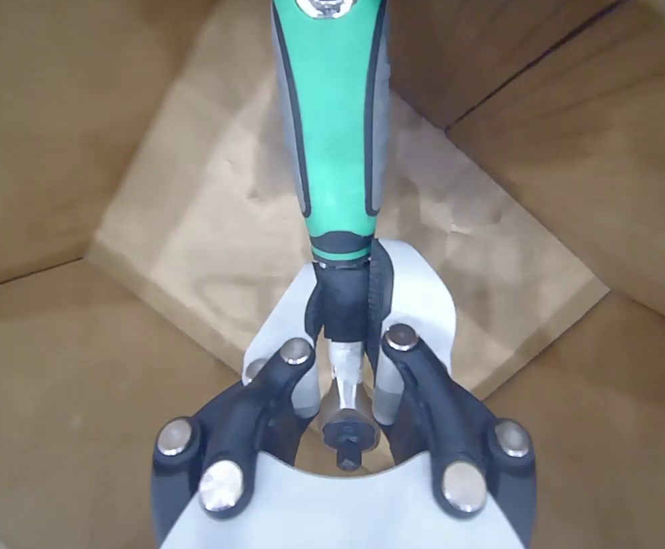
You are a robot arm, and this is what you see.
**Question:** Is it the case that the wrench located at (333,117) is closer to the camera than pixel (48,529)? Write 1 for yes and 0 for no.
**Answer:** 1

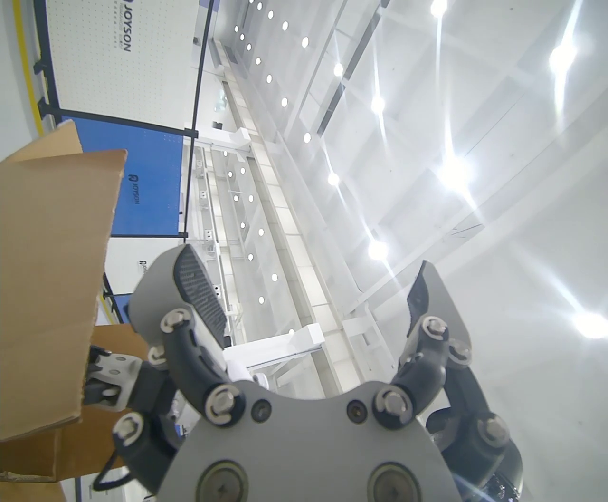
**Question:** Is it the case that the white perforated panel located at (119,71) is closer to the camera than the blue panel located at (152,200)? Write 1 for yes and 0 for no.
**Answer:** 1

